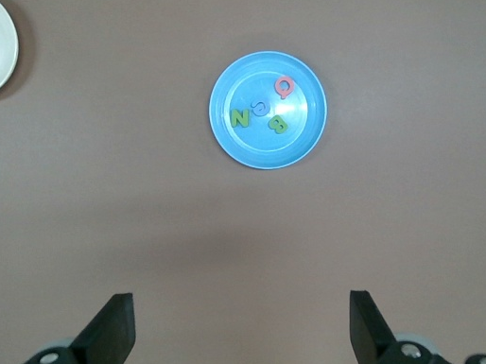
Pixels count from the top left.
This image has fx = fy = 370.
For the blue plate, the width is 19.6 centimeters.
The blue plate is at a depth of 63.2 centimeters.
